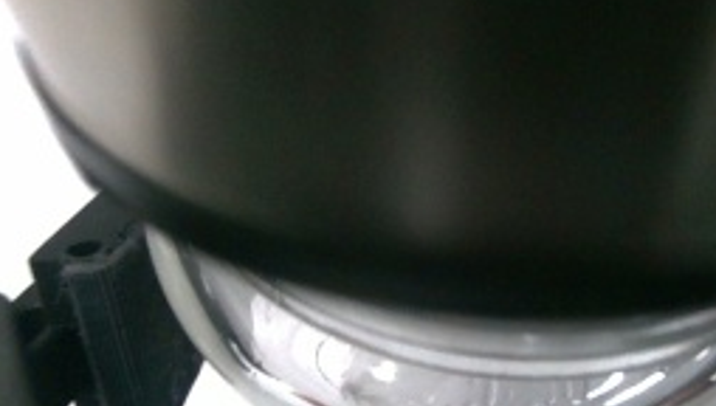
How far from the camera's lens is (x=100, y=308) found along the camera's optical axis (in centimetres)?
7.8

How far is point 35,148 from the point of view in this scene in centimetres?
26.4

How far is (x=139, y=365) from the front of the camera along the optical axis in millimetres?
83

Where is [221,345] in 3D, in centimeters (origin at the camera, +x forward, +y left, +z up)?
(8.2, 1.8, -1.9)

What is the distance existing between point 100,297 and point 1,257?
18.4cm

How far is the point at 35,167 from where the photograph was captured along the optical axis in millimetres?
258

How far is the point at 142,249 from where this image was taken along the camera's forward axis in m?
0.08

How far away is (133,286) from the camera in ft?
0.27

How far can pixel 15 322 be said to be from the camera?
0.244 ft

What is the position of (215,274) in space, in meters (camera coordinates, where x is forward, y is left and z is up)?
(0.085, 0.019, -0.010)

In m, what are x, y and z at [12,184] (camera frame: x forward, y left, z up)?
(0.253, 0.132, 0.007)

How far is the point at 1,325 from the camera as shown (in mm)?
72

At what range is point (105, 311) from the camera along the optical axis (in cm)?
7.9
